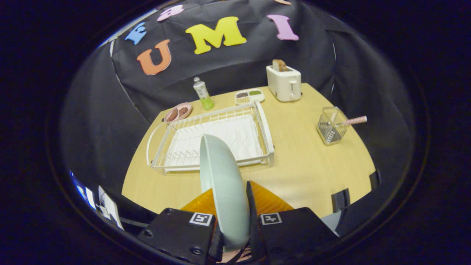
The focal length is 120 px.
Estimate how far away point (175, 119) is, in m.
0.614
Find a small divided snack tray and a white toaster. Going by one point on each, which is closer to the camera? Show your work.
Small divided snack tray: pixel (249, 96), depth ≈ 62.7 cm
White toaster: pixel (284, 84), depth ≈ 43.5 cm
Comparison: 43.5 < 62.7
Closer: white toaster
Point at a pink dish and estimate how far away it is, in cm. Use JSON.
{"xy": [178, 112], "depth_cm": 66.7}
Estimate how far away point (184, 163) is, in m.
0.378
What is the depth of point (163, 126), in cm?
60.0
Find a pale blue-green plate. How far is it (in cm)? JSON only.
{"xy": [220, 176], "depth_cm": 9.5}
